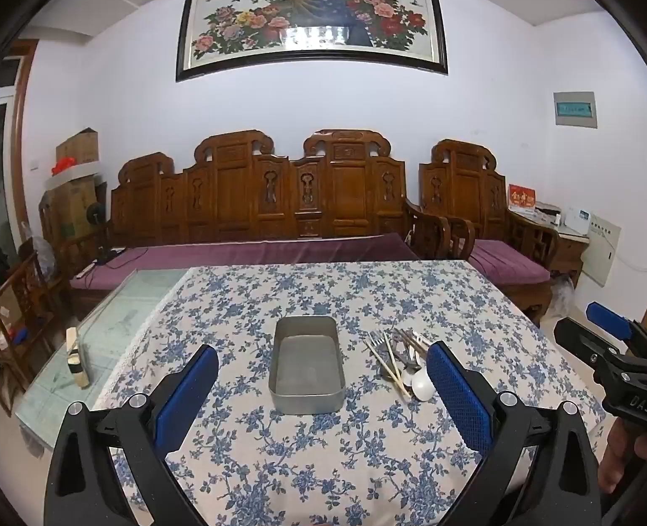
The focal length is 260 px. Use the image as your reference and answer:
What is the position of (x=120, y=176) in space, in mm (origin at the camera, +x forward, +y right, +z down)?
(1404, -1507, -662)

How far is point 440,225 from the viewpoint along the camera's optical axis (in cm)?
99.4

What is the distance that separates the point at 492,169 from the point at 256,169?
1592 millimetres

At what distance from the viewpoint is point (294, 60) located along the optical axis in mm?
1232

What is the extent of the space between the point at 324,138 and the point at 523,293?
141.5 cm

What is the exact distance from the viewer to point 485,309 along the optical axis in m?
0.62

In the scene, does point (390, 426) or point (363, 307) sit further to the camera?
point (363, 307)

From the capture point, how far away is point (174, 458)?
0.26 meters

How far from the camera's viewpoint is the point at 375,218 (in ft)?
4.95

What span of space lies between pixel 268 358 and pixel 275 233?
3.614ft

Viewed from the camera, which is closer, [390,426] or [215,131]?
[390,426]

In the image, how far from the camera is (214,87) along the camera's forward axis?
4.175 ft

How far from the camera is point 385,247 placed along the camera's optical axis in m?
1.34

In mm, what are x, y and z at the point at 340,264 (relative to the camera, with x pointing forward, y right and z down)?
(900, 59, 5)

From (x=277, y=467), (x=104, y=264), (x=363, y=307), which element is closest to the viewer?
(x=277, y=467)

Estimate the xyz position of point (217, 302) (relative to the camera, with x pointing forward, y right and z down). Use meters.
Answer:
(0.680, -0.301, 0.109)

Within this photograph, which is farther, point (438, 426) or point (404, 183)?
point (404, 183)

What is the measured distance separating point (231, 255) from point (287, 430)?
1087mm

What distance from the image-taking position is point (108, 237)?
1448 millimetres

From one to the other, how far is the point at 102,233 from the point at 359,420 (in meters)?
2.00

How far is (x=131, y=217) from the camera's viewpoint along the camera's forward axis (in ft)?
4.81

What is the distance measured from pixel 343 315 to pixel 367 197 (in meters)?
1.04

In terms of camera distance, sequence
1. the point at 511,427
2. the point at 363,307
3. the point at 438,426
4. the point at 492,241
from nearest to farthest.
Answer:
the point at 511,427 → the point at 438,426 → the point at 363,307 → the point at 492,241
